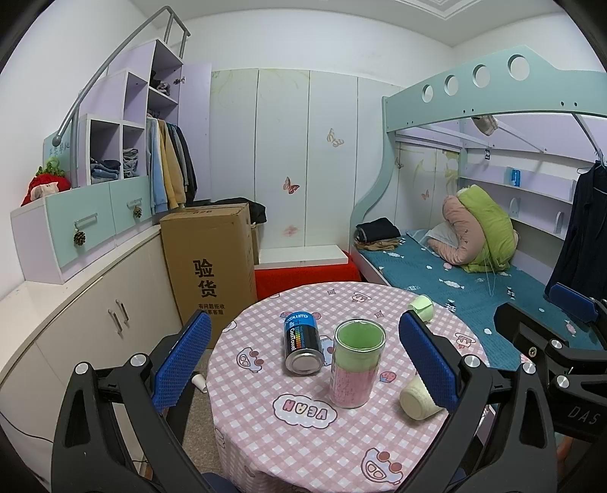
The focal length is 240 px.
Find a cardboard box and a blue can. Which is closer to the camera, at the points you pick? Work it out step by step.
Cardboard box: at (209, 261), depth: about 112.7 cm
Blue can: at (302, 343), depth: about 35.9 cm
Compare the depths: 35.9 < 112.7
Closer: blue can
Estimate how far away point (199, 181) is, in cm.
158.8
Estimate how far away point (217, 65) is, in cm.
135.6
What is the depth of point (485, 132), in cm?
80.4
